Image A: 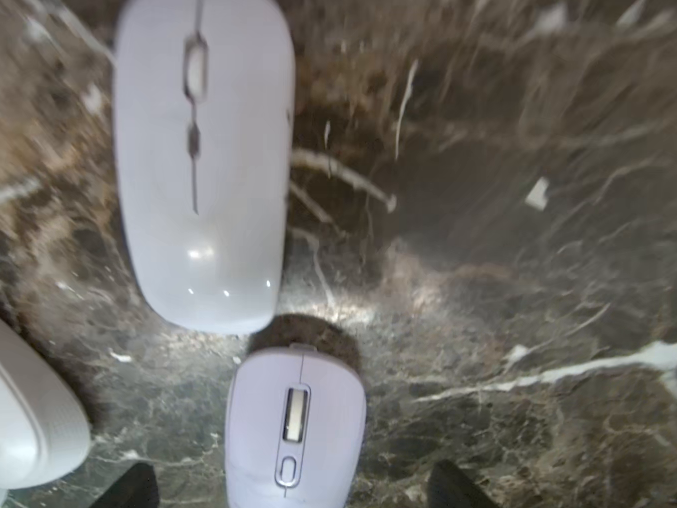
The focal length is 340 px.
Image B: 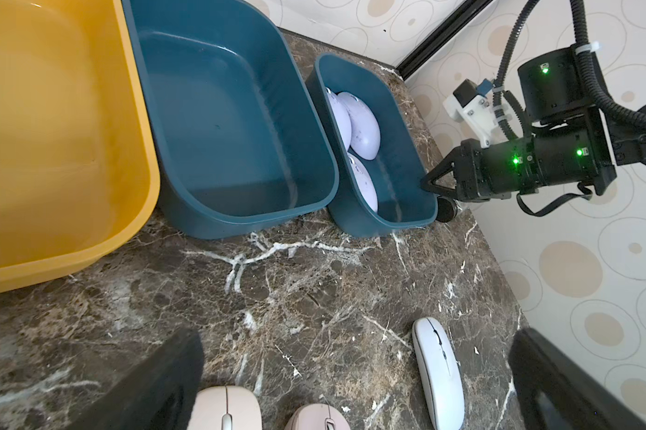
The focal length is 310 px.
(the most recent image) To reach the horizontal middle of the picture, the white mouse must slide left.
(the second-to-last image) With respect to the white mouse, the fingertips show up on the right side of the frame.
